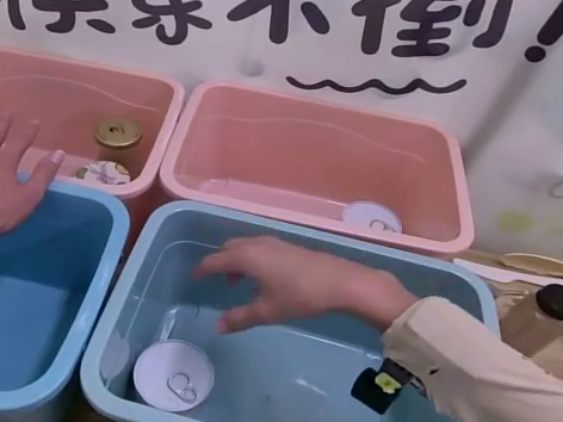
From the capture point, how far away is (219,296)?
64.7 cm

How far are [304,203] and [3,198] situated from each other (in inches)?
15.28

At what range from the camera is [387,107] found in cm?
70.8

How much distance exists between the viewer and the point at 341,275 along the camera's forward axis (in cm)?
41.7

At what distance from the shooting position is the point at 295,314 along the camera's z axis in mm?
425

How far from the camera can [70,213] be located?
53.7 centimetres

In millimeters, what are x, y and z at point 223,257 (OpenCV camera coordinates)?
(-47, 41, 451)

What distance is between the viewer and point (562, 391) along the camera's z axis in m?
0.368

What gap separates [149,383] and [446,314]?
0.924 feet

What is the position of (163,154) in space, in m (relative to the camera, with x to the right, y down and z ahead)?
(-0.125, -0.065, 0.590)

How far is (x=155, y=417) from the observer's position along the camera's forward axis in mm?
404

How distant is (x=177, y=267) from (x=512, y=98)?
420 millimetres

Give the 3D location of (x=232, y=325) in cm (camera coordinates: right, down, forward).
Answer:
(-3.9, 9.9, 45.4)

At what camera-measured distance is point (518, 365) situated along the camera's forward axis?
1.234 ft

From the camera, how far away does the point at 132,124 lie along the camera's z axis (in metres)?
0.649
